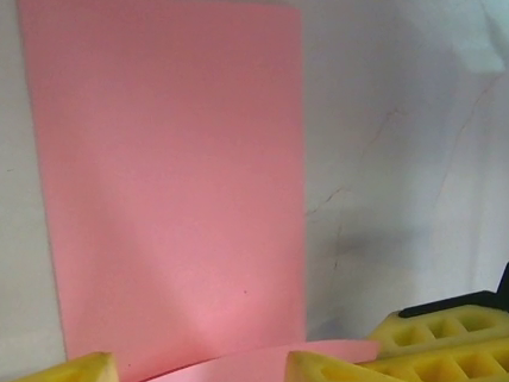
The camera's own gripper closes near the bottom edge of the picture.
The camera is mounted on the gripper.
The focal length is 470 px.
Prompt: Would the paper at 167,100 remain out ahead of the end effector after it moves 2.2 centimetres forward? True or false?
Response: True.

